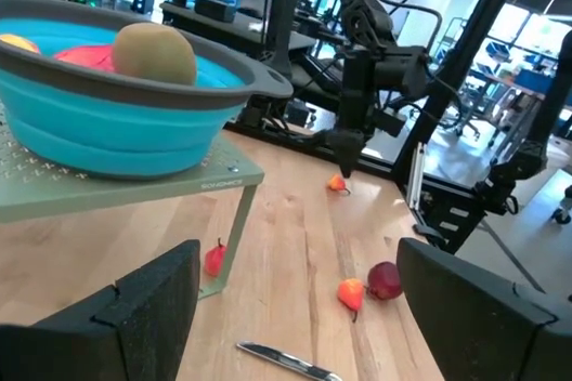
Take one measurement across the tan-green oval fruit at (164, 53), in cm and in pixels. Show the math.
Actual size ≈ 5.2 cm
Edges: (114, 45), (195, 59)
Size in pixels = √((195 - 114)² + (59 - 45)²) = 82 px
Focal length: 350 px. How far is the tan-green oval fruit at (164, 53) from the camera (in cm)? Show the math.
Depth = focal length · actual size / size in pixels = 350 · 5.2 / 82 = 22.2 cm
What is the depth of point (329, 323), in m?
0.388
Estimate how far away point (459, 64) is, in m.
0.682
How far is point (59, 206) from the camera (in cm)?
20.7
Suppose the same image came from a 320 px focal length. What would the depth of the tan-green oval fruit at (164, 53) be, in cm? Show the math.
Depth = focal length · actual size / size in pixels = 320 · 5.2 / 82 = 20.3 cm
